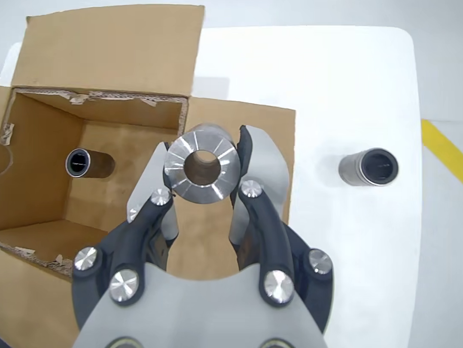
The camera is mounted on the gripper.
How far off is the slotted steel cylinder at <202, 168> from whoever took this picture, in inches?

The camera is 4.0 in from the slotted steel cylinder at <202, 168>.

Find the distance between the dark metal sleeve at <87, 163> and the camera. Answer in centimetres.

Estimated at 34.7 cm.

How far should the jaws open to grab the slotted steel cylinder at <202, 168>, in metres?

About 0.034 m across.

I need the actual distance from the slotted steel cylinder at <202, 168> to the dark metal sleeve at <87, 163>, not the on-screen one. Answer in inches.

approx 12.6 in

